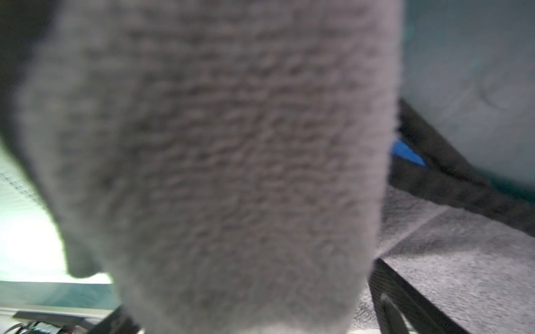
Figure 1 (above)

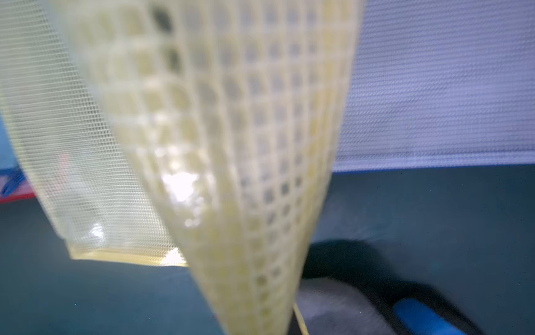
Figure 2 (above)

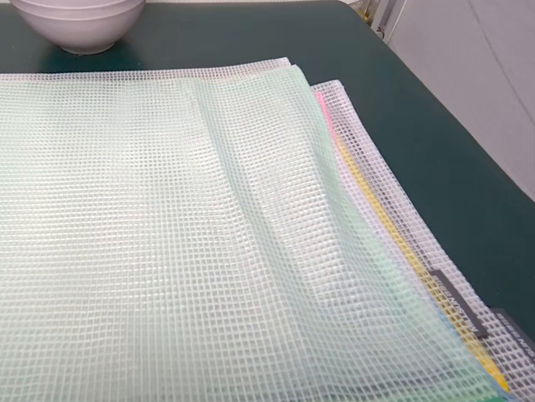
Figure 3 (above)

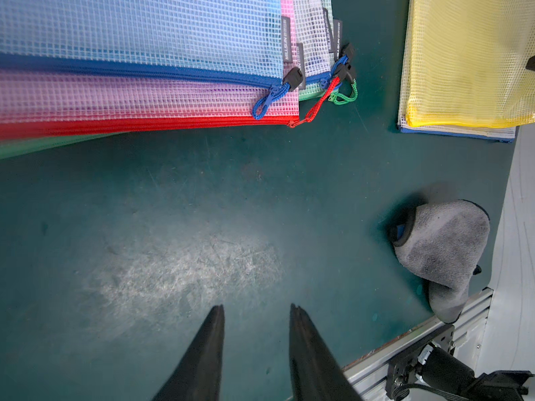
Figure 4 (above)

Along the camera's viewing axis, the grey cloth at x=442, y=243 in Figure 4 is 31.9cm out.
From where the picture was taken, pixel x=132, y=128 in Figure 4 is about 13.3cm away.
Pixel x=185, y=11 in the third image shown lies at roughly 40.8cm from the camera.
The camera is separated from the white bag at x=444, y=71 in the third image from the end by 15.5cm.
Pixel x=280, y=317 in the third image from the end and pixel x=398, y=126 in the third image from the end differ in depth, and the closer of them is pixel x=280, y=317 in the third image from the end.
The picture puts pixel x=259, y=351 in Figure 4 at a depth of 23.6cm.
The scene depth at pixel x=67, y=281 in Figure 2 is 25.8cm.
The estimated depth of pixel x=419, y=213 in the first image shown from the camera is 7.9cm.
